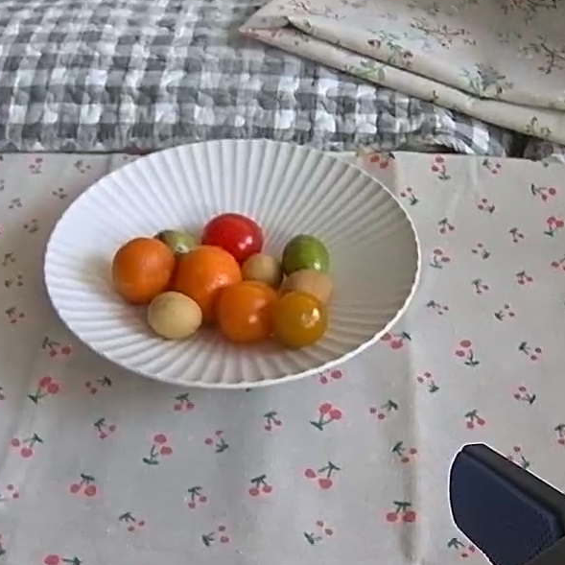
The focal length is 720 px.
object width the orange tomato located at (141, 269) (centimetres): 3.4
farther from viewpoint the white ribbed plate vs the cherry-print cloth located at (562, 334): white ribbed plate
